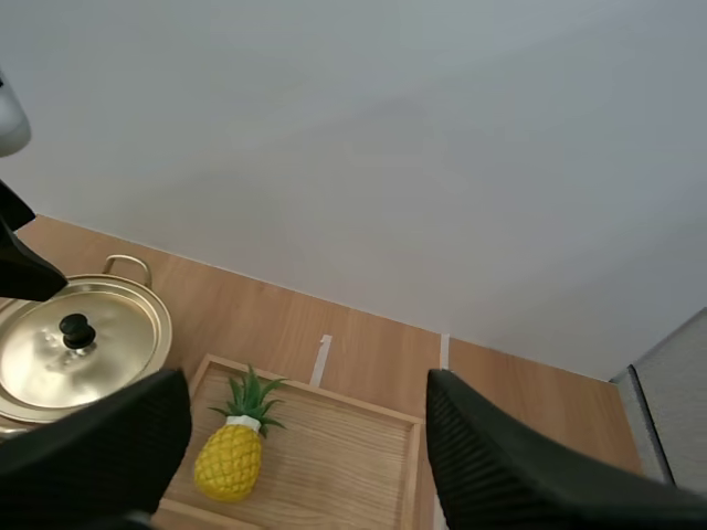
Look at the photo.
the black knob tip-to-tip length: 0.033 m
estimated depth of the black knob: 0.400 m
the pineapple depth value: 0.374 m
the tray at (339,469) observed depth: 0.450 m
